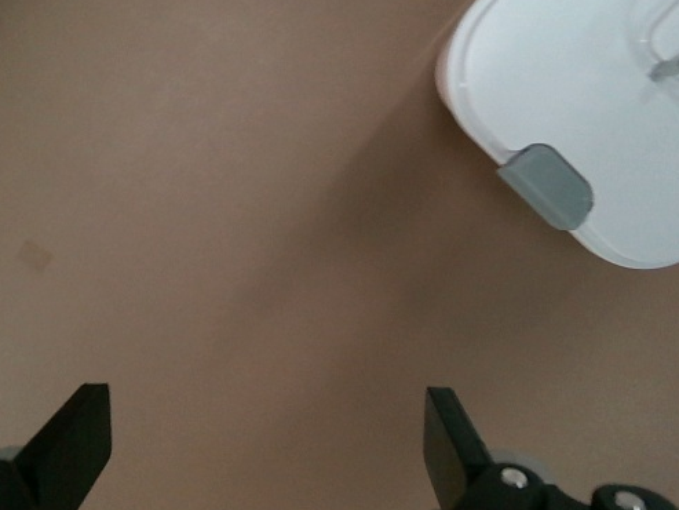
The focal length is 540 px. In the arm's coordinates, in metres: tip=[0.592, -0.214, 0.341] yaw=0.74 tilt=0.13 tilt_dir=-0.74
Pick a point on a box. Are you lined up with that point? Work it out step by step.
Box: pixel (603, 68)
Where the gripper would land: (287, 186)
Gap right in the image ≈ 0.207 m
Gap up in the image ≈ 0.099 m
Image right, in the arm's axes = (cos(yaw), sin(yaw)) = (cos(0.74), sin(0.74)) = (0.738, 0.674)
Image up, in the arm's axes = (-sin(yaw), cos(yaw)) = (-0.674, 0.738)
Move = gap right × image right + gap up × image up = 0.207 × (0.738, 0.674) + 0.099 × (-0.674, 0.738) = (0.086, 0.213) m
New position = tip + move = (0.592, -0.214) + (0.086, 0.213) = (0.678, -0.001) m
Distance to move = √(0.086² + 0.213²) = 0.230 m
Lined up (within 0.02 m)? 0.230 ≥ 0.02, so no
